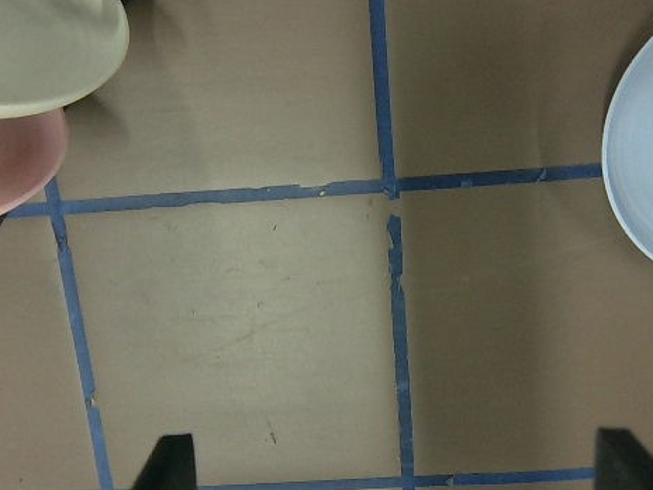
[request] Let me know the depth of point x=583, y=333.
[reply] 48.5 centimeters
[request] depth from camera for point x=359, y=86
[reply] 44.1 centimeters
[request] Tell me the distance from the viewpoint to point x=444, y=186.
[reply] 45.8 centimeters
[request] Looking at this photo, what's the depth of point x=558, y=351?
[reply] 49.0 centimeters
[request] How far back from the lens is point x=301, y=10?
[reply] 42.9 centimeters
[request] How far into the scene is point x=532, y=248, counting from the camera?
[reply] 46.8 centimeters
